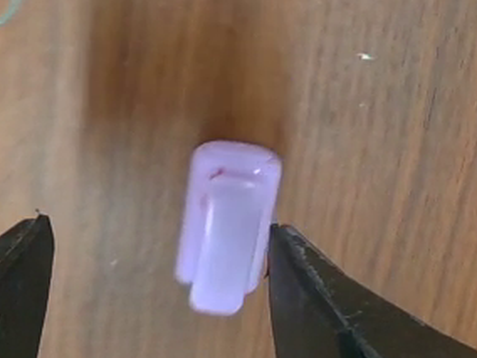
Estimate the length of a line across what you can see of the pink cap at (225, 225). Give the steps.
True size ~ 4.7 cm
Edge pixels: (211, 313), (240, 143)
Size in the image = sqrt((240 - 211)**2 + (313 - 143)**2) = 172 px
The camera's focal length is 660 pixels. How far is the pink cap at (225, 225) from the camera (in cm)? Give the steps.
Distance from the camera = focal length * true size / size in the image = 660 * 4.7 / 172 = 18.0 cm
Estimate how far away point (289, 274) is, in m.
0.115
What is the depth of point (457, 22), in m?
0.165
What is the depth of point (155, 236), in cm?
18.9
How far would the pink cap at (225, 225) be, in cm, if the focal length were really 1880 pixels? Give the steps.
Distance from the camera = focal length * true size / size in the image = 1880 * 4.7 / 172 = 51.4 cm
